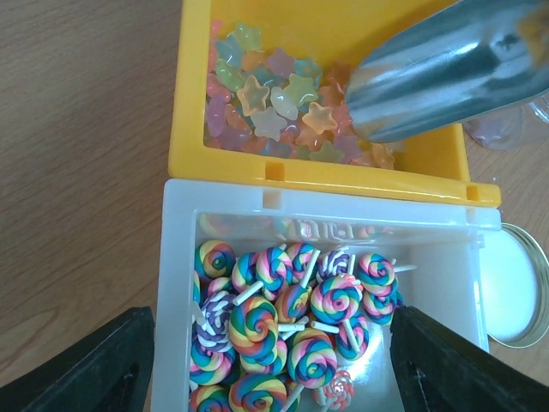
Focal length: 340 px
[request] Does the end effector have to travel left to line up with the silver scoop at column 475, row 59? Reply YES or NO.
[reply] NO.
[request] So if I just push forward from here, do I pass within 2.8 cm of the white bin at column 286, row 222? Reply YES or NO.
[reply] YES.
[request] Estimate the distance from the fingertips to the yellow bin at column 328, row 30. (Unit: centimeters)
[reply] From the fingertips, the distance to the yellow bin at column 328, row 30 comes to 17.5 cm.
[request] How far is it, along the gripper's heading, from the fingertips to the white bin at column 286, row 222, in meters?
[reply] The approach depth from the fingertips to the white bin at column 286, row 222 is about 0.038 m.
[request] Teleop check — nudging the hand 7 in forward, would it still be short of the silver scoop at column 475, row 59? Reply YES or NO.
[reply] NO.
